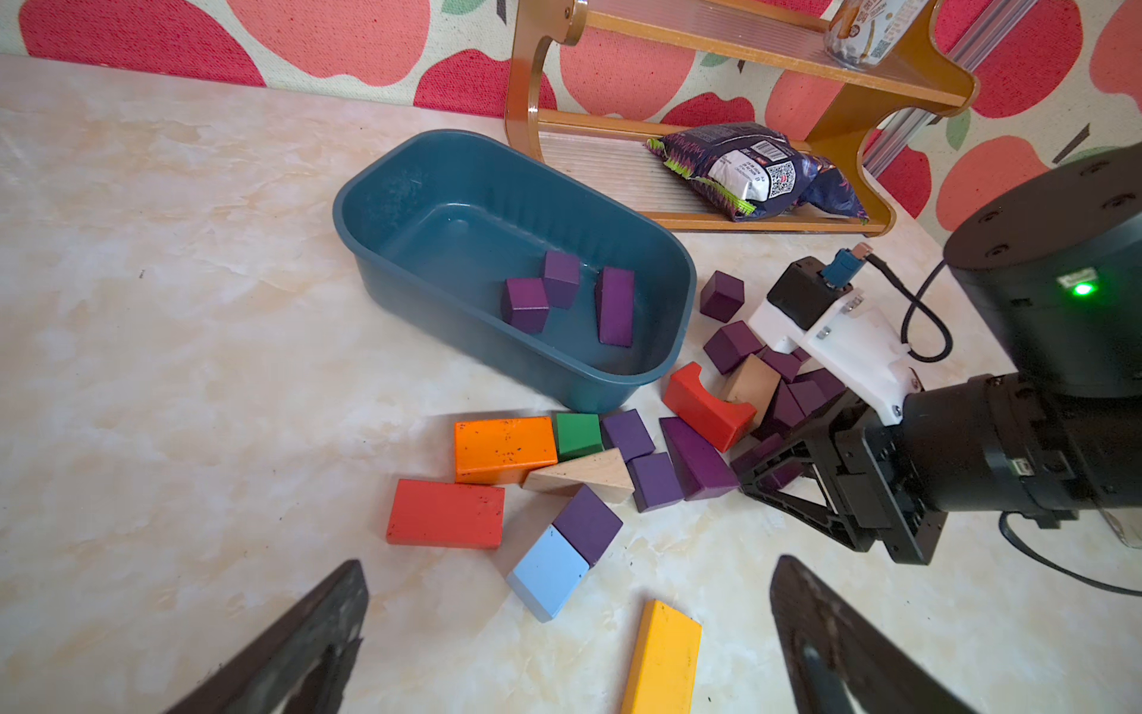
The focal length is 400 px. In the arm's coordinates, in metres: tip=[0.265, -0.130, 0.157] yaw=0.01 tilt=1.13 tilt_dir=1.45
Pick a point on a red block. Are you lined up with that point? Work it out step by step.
Red block: at (445, 514)
Spot straight below the gripper: (494, 626)
Gap right in the picture ≈ -0.034 m
Gap up in the picture ≈ 0.047 m
Picture right, in the arm's axes = (cos(yaw), sin(yaw)) = (cos(0.01), sin(0.01)) = (1.000, 0.010)
Picture up, in the arm's axes = (-sin(yaw), cos(yaw)) = (-0.010, 1.000)
Move = gap right * picture right + gap up * picture up = -0.034 * (1.000, 0.010) + 0.047 * (-0.010, 1.000) = (-0.034, 0.047) m
Target = tip + move = (0.265, -0.130) + (-0.034, 0.047) = (0.231, -0.083) m
Length of the move = sqrt((-0.034)^2 + 0.047^2) = 0.058 m
Lined up (within 0.02 m)? 0.058 >= 0.02, so no
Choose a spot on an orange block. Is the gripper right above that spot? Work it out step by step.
Orange block: at (502, 449)
Spot straight below the gripper: (494, 626)
Gap right in the picture ≈ -0.006 m
Gap up in the picture ≈ 0.079 m
Picture right, in the arm's axes = (cos(yaw), sin(yaw)) = (cos(0.01), sin(0.01)) = (1.000, 0.010)
Picture up, in the arm's axes = (-sin(yaw), cos(yaw)) = (-0.010, 1.000)
Move = gap right * picture right + gap up * picture up = -0.006 * (1.000, 0.010) + 0.079 * (-0.010, 1.000) = (-0.007, 0.079) m
Target = tip + move = (0.265, -0.130) + (-0.007, 0.079) = (0.258, -0.051) m
Length of the move = sqrt((-0.007)^2 + 0.079^2) = 0.079 m
Lined up (within 0.02 m)? 0.079 >= 0.02, so no
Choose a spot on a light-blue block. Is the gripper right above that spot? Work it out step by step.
Light-blue block: at (549, 579)
Spot straight below the gripper: (494, 626)
Gap right in the picture ≈ 0.023 m
Gap up in the picture ≈ 0.018 m
Picture right, in the arm's axes = (cos(yaw), sin(yaw)) = (cos(0.01), sin(0.01)) = (1.000, 0.010)
Picture up, in the arm's axes = (-sin(yaw), cos(yaw)) = (-0.010, 1.000)
Move = gap right * picture right + gap up * picture up = 0.023 * (1.000, 0.010) + 0.018 * (-0.010, 1.000) = (0.023, 0.018) m
Target = tip + move = (0.265, -0.130) + (0.023, 0.018) = (0.288, -0.112) m
Length of the move = sqrt(0.023^2 + 0.018^2) = 0.029 m
Lined up (within 0.02 m)? 0.029 >= 0.02, so no
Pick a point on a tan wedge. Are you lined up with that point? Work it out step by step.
Tan wedge: at (587, 476)
Spot straight below the gripper: (494, 626)
Gap right in the picture ≈ 0.045 m
Gap up in the picture ≈ 0.069 m
Picture right, in the arm's axes = (cos(yaw), sin(yaw)) = (cos(0.01), sin(0.01)) = (1.000, 0.010)
Picture up, in the arm's axes = (-sin(yaw), cos(yaw)) = (-0.010, 1.000)
Move = gap right * picture right + gap up * picture up = 0.045 * (1.000, 0.010) + 0.069 * (-0.010, 1.000) = (0.044, 0.069) m
Target = tip + move = (0.265, -0.130) + (0.044, 0.069) = (0.309, -0.061) m
Length of the move = sqrt(0.044^2 + 0.069^2) = 0.082 m
Lined up (within 0.02 m)? 0.082 >= 0.02, so no
